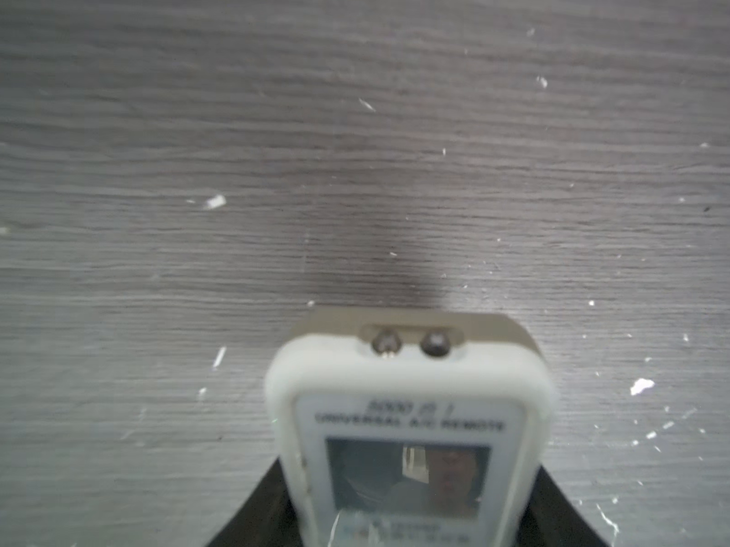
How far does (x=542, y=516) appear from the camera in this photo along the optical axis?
59 mm

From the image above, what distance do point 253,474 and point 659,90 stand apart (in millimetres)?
218

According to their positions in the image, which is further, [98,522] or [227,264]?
[98,522]

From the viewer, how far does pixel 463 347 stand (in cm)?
5.6

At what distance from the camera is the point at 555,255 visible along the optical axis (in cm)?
11.3

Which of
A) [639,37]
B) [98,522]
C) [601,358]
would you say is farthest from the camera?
[98,522]

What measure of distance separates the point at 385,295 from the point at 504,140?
0.069m

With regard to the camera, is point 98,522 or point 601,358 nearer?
point 601,358

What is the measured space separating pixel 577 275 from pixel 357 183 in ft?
0.308

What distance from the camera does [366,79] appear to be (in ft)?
0.329

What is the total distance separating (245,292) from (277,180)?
42 mm

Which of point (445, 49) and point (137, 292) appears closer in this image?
point (445, 49)

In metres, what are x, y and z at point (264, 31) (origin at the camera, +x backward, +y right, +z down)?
(-0.098, -0.031, -0.072)

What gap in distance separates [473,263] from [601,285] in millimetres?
55

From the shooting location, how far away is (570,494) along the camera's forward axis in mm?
146

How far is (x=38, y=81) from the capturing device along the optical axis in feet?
0.349

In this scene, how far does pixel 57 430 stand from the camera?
143 mm

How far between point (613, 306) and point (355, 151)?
12.0 centimetres

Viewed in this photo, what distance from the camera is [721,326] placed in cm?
11.8

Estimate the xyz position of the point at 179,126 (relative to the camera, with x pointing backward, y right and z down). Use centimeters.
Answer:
(-10.8, -6.0, -4.6)

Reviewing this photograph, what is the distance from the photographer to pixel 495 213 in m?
0.110

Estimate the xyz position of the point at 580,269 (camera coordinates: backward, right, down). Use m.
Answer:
(-0.114, 0.087, -0.002)

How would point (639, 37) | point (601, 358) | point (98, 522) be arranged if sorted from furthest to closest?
point (98, 522) → point (601, 358) → point (639, 37)
